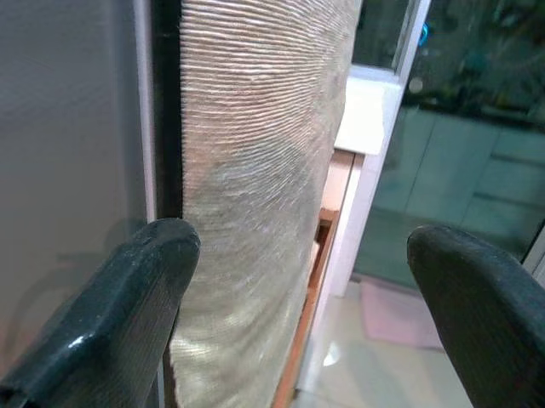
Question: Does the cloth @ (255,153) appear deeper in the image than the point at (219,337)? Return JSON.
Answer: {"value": false}

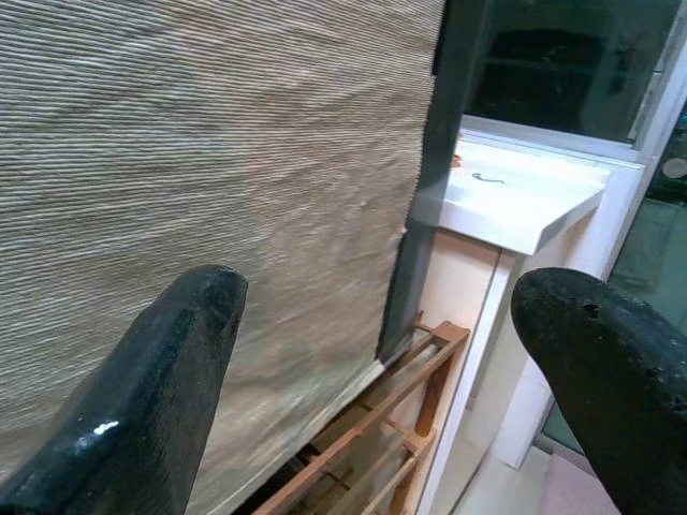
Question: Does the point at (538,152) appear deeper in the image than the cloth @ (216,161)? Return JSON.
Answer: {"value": true}

